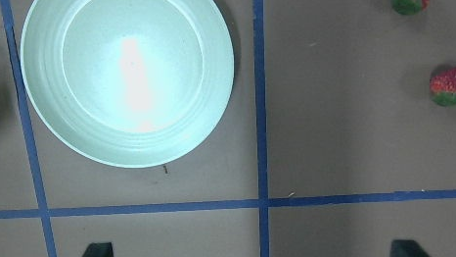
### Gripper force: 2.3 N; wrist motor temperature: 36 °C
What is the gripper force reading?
The gripper force reads 2.3 N.

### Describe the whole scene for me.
A pale blue-green plate sits on a grey surface marked with a grid of blue lines. Two red and green objects that look like strawberries are near the right side, partly cut off by the edge of the view. Dark tips, probably the gripper's, show at the bottom corners.

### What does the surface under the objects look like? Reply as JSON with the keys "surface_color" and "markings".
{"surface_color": "grey", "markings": "blue lines forming a grid"}

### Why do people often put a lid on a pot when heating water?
A lid keeps heat and steam in, so the water boils faster.

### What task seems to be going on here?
Possibly putting strawberries on a plate

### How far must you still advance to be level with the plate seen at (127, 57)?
0.293 metres

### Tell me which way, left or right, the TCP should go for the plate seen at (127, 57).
left

